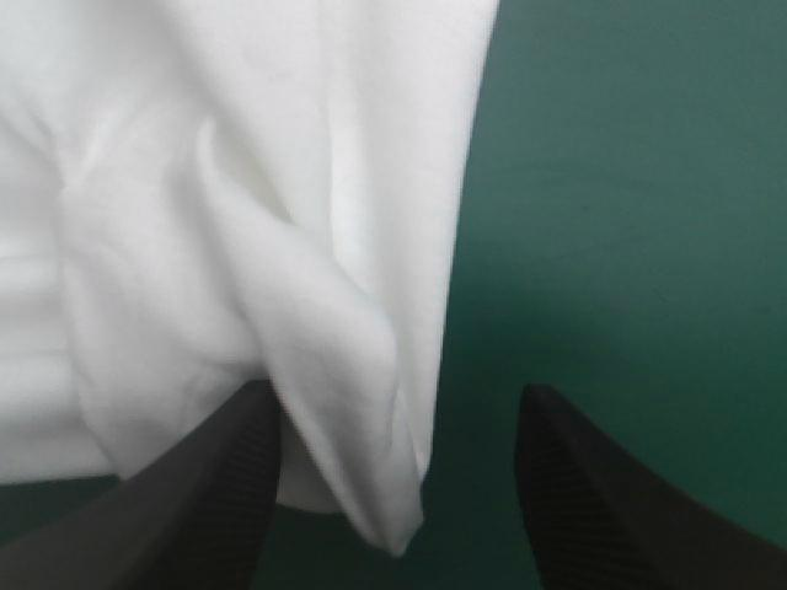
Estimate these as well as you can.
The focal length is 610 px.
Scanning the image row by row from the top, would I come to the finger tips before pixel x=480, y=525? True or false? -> True
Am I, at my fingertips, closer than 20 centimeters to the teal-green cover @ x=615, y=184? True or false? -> True
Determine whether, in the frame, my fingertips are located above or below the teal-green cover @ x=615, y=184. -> Below
